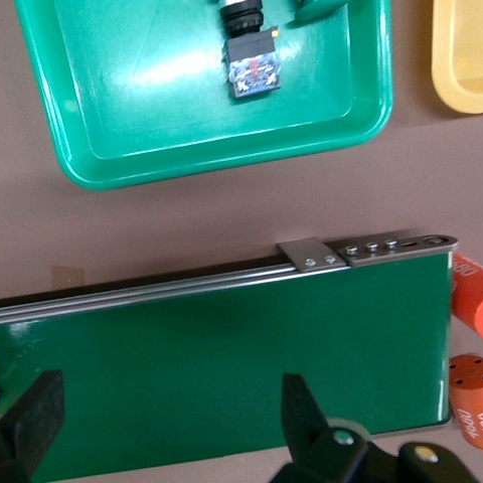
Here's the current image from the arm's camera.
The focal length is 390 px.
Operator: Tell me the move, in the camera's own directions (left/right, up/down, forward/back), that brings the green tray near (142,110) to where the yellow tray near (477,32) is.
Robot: 256 millimetres to the right, 56 millimetres up and 11 millimetres back
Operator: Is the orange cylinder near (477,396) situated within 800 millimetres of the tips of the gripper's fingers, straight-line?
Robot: Yes
